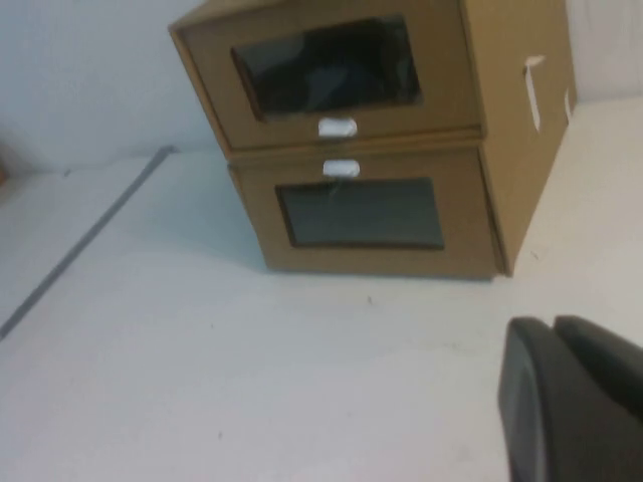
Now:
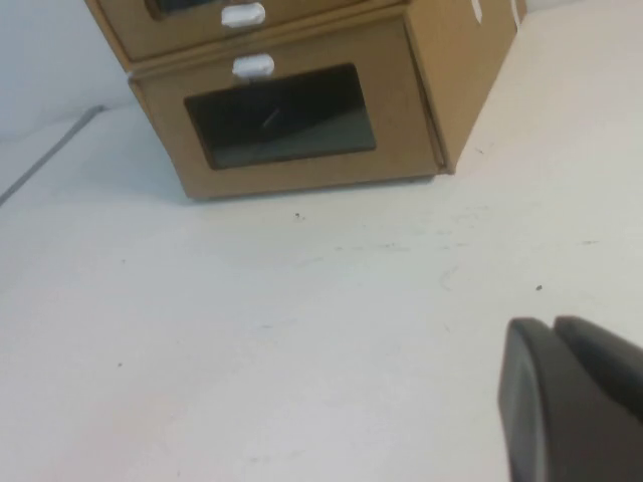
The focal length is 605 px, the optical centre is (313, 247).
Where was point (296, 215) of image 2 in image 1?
[369, 299]
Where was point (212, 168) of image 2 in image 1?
[293, 246]
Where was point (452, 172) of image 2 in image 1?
[510, 275]
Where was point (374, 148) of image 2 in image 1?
[442, 248]
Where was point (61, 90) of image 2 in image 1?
[138, 131]
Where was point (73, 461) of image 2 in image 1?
out of view
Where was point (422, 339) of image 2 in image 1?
[484, 438]
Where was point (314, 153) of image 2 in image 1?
[386, 241]
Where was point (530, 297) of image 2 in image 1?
hidden
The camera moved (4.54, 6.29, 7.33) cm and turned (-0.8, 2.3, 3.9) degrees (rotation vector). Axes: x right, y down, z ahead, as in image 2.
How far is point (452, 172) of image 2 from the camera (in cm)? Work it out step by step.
In image 1: (510, 275)
Lens distortion: small
With the camera's turn undone = (510, 275) rotated by (0.8, -2.3, -3.9) degrees = (485, 254)
Shift in y = 254 - 172 = 82 px
Pixels from centre = 254 - 247 = 7 px
Depth = (focal length * move down - pixels from centre * move ahead) / shift = (605 * 6.29 - 7 * 7.33) / 82 = (3805.45 - 51.31) / 82 = 3754.14 / 82 = 45.8 cm
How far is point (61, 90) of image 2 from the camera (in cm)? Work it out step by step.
In image 1: (138, 131)
Lens distortion: small
With the camera's turn undone = (138, 131) rotated by (0.8, -2.3, -3.9) degrees = (103, 134)
Shift in y = 134 - 90 = 44 px
Pixels from centre = 134 - 247 = -113 px
Depth = (focal length * move down - pixels from centre * move ahead) / shift = (605 * 6.29 - (-113) * 7.33) / 44 = (3805.45 - (-828.29)) / 44 = 4633.74 / 44 = 105.3 cm
